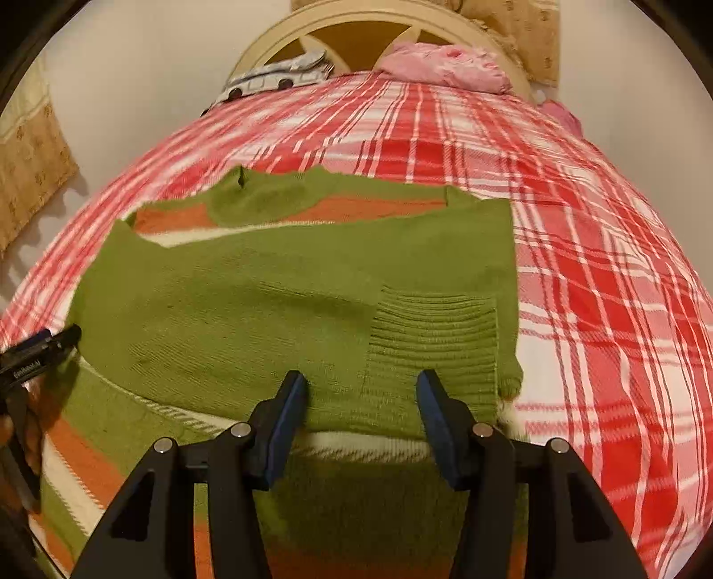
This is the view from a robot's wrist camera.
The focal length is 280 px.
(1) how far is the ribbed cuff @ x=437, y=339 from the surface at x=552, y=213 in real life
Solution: 8.4in.
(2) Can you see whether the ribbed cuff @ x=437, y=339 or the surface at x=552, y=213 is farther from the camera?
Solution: The surface at x=552, y=213.
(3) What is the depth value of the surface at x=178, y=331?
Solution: 5.4in.
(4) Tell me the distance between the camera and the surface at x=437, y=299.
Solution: 5.4in.
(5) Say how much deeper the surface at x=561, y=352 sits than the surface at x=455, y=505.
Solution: 1.9in.
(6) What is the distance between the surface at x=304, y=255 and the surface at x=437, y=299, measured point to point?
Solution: 3.4in.
